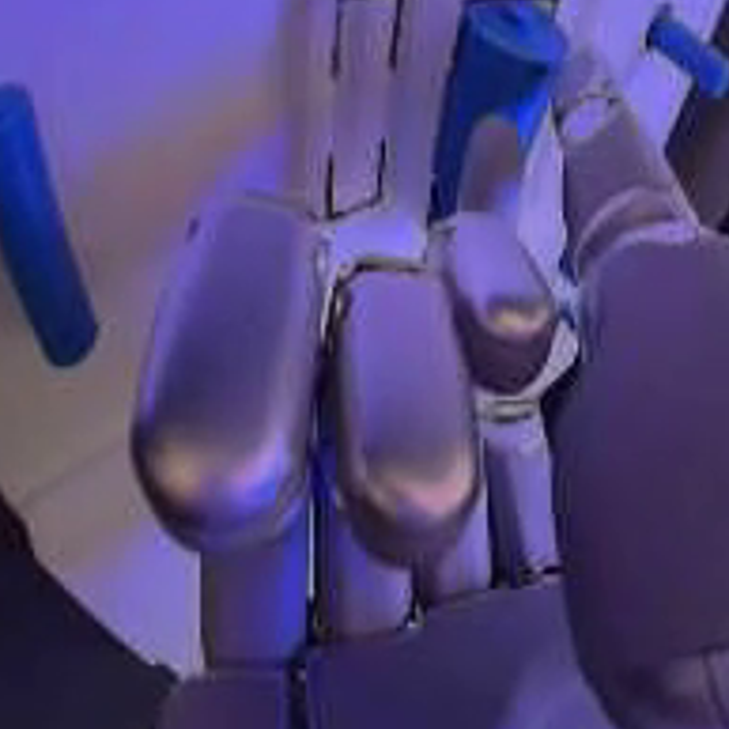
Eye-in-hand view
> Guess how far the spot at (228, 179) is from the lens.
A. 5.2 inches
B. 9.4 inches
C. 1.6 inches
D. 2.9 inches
A.
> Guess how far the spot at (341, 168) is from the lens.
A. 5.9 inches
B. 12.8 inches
A.
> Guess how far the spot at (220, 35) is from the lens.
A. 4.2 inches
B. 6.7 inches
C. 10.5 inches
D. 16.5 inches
A.
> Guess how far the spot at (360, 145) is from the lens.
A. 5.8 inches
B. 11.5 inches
A.
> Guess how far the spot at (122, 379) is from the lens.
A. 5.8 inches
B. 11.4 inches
A.
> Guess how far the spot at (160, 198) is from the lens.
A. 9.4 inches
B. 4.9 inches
B.
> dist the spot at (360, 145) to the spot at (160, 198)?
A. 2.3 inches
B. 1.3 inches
A.
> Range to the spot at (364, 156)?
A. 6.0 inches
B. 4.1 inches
A.
